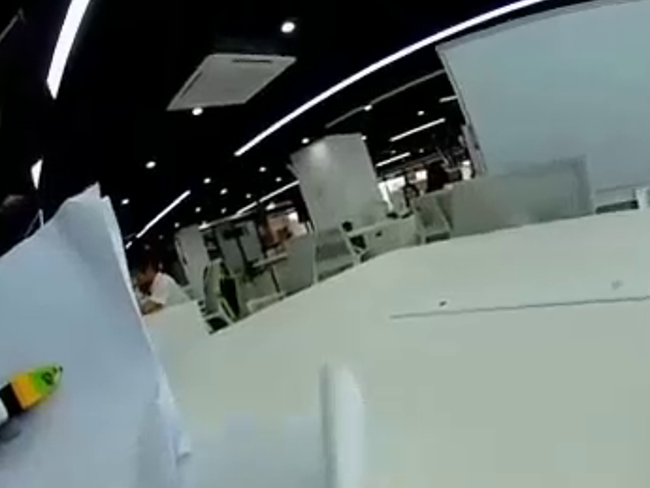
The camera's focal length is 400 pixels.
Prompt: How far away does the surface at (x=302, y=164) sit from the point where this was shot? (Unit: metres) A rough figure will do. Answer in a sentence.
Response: From the viewpoint of this photo, the surface at (x=302, y=164) is 4.9 metres away.

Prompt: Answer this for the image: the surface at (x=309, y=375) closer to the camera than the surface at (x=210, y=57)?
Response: yes

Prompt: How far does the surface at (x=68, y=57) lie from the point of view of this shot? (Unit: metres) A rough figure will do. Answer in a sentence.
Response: The surface at (x=68, y=57) is at a depth of 2.0 metres.

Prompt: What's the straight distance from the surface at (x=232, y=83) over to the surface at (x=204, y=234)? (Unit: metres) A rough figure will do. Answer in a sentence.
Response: The distance separating the surface at (x=232, y=83) and the surface at (x=204, y=234) is roughly 2.2 metres.

